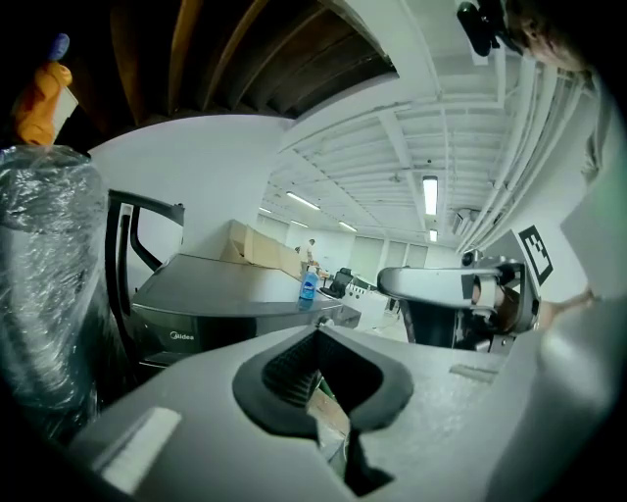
the surface at <277, 127> vs the surface at <322, 200> farther: surface at <322, 200>
estimated depth of the surface at <218, 230> (m): 1.21
nearer to lens (the surface at <411, 212> / the surface at <403, 126>): surface at <403, 126>
closer one (the surface at <297, 230>, the surface at <233, 315>): surface at <233, 315>
Distance (the surface at <233, 315>, the surface at <218, 230>) (m): 1.24
Distance (the surface at <277, 127>, the surface at <322, 200>) (m): 2.85
line length the surface at <411, 212> to the surface at <297, 230> (m): 3.70
